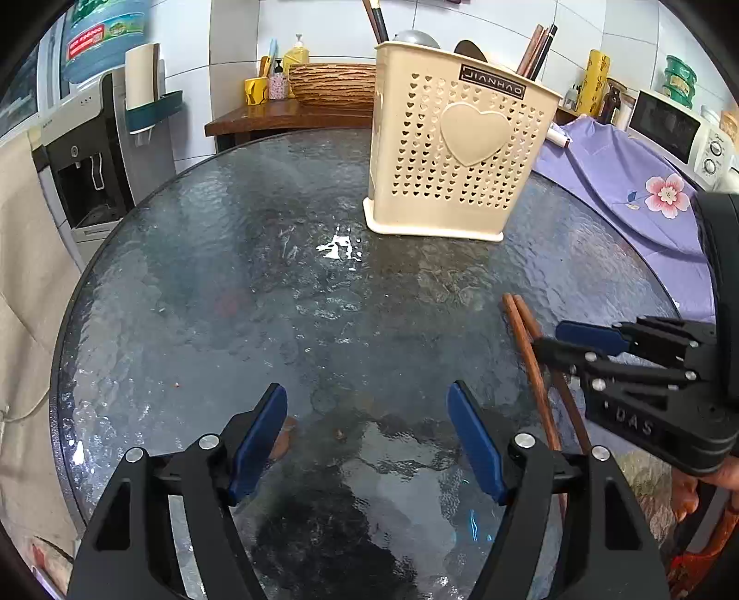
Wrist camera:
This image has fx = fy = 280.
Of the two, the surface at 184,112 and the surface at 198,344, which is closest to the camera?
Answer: The surface at 198,344, by the look of it.
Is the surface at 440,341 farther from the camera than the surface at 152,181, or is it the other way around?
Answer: I'd go with the surface at 152,181.
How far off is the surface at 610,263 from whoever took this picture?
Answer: It's 27.5 cm away.
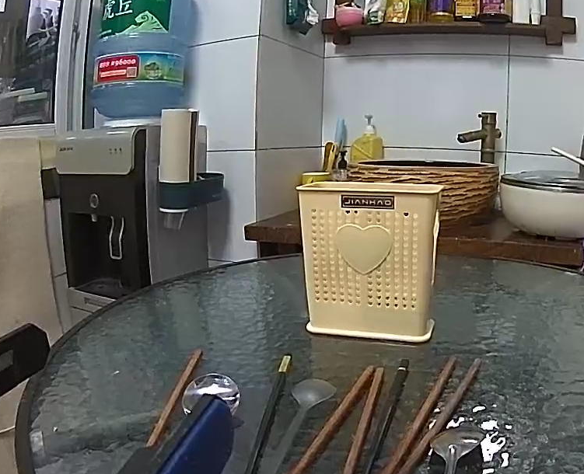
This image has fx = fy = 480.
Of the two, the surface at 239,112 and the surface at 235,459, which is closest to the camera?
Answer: The surface at 235,459, by the look of it.
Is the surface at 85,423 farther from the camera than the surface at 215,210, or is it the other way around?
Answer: I'd go with the surface at 215,210.
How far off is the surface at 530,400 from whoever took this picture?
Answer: It's 33.8 cm away.
